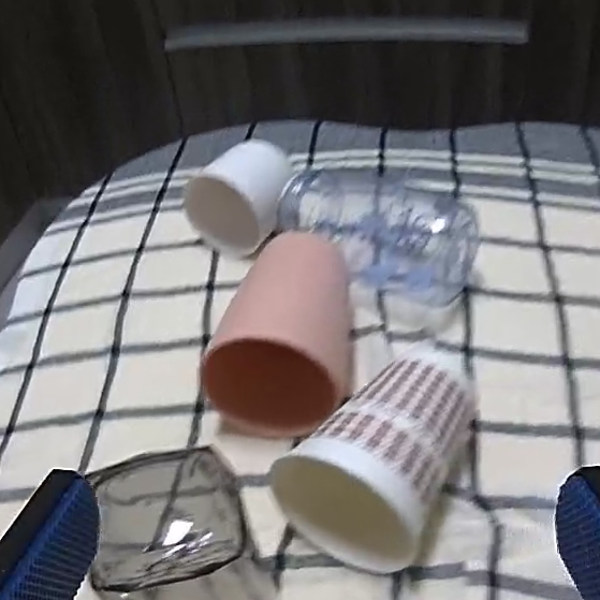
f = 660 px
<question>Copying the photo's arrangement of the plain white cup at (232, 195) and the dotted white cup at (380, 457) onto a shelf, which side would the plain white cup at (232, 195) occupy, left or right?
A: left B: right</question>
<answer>A</answer>
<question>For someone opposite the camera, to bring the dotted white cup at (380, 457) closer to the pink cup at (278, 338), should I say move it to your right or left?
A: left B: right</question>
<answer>B</answer>
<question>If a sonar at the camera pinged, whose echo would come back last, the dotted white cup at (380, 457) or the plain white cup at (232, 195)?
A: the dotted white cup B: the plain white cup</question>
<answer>B</answer>
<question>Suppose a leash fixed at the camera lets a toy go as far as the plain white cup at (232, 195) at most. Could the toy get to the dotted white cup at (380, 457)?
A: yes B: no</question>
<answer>A</answer>
